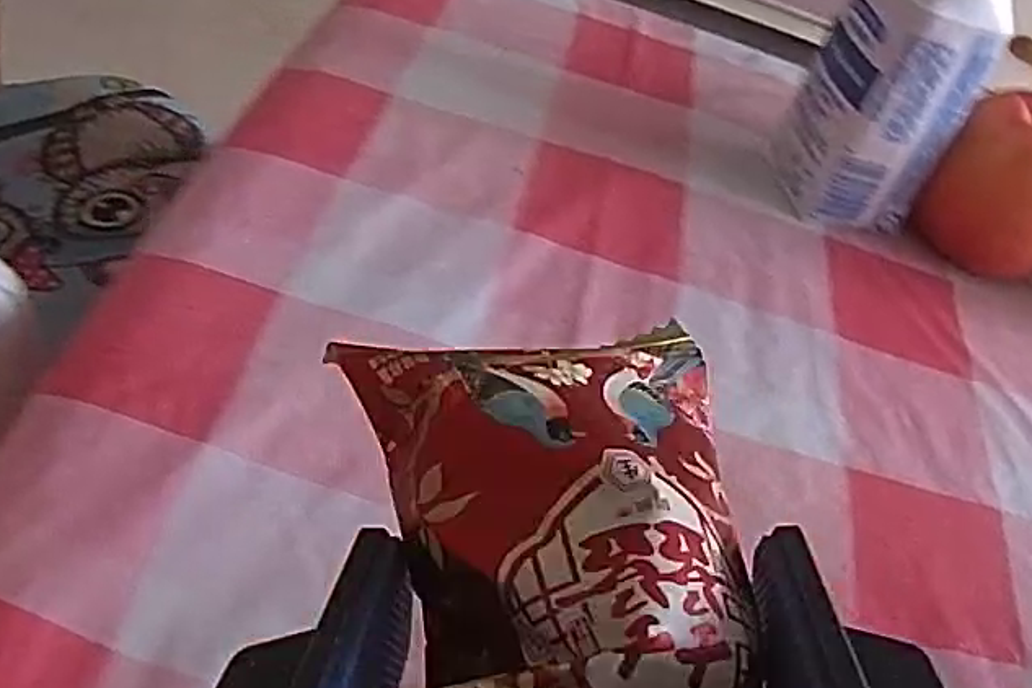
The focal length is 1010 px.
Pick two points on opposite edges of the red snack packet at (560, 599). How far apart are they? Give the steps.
True size ≈ 3.6 cm
Edges: (425, 619), (745, 574)
Size in the image = sqrt((745 - 425)^2 + (619 - 574)^2) = 323 px
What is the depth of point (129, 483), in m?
0.208
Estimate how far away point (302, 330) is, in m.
0.258
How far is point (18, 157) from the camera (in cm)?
53.2
